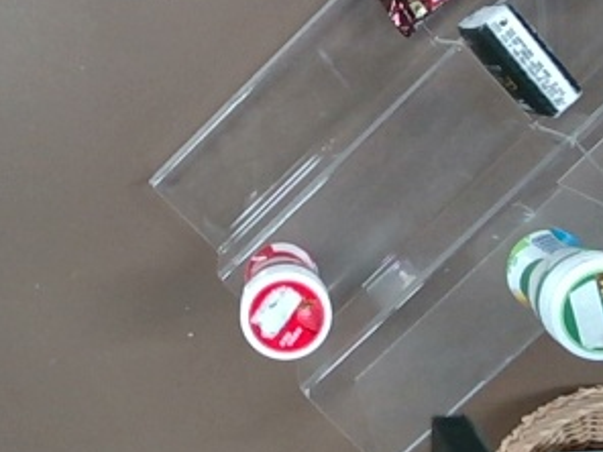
[request] Along the viewing direction, how far away is point (x=506, y=200) (inches)?
[reply] 22.4
[request] Along the viewing direction, how far away is point (x=284, y=172) (inches)?
[reply] 24.5
[request] Along the viewing direction, how far away is point (x=494, y=19) (inches)?
[reply] 18.2
[request] Along the viewing direction, how far away is point (x=33, y=422) (inches)?
[reply] 25.9
[request] Along the viewing direction, how far away is point (x=534, y=326) (inches)?
[reply] 21.9
[request] Along the viewing direction, how far away is point (x=267, y=153) (inches)?
[reply] 24.5
[request] Point (x=494, y=19) and point (x=284, y=172): distance (inches)?
[reply] 8.6
